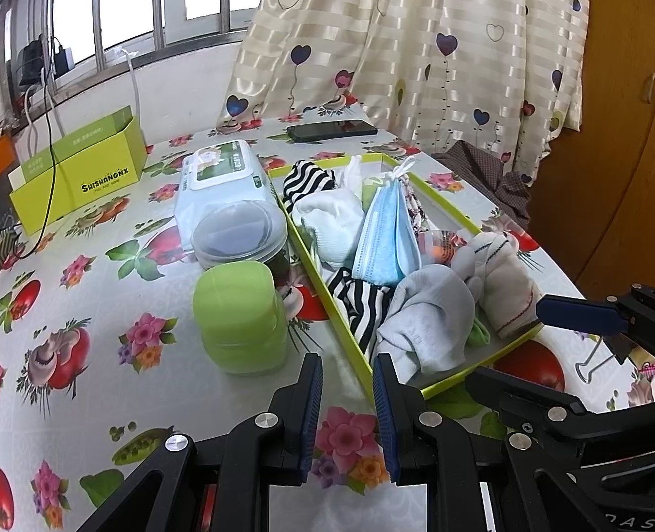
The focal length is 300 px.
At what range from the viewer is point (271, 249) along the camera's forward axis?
194mm

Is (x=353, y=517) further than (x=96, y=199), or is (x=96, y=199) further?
(x=96, y=199)

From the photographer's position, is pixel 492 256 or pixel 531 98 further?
pixel 531 98

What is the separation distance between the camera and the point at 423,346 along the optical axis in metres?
0.149

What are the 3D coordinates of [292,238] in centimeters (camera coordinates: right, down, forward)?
(-3.0, -2.4, 25.6)

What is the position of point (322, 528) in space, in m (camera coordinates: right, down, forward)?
(-0.005, 0.140, 0.114)

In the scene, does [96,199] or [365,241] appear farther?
[96,199]

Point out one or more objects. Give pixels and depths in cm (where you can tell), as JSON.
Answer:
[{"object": "shallow yellow-green tray", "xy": [448, 382], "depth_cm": 15.8}, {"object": "clear-lidded jar", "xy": [240, 234]}, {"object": "grey-white sock", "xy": [424, 321], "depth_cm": 15.4}, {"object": "wipes pack", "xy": [221, 176], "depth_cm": 25.8}, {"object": "white sock", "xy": [332, 224], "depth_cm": 22.8}, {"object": "yellow-green box", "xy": [81, 166]}]

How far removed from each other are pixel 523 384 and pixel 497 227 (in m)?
0.267

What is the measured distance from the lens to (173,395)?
170mm

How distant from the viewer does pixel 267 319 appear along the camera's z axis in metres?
0.153

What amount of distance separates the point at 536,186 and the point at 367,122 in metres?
0.674

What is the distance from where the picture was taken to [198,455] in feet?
0.213

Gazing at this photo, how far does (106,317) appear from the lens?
0.217 metres

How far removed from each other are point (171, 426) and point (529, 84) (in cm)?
101.5

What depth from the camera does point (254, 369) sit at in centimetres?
17.2

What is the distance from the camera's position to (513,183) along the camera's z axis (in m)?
0.554

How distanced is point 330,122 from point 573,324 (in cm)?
55.5
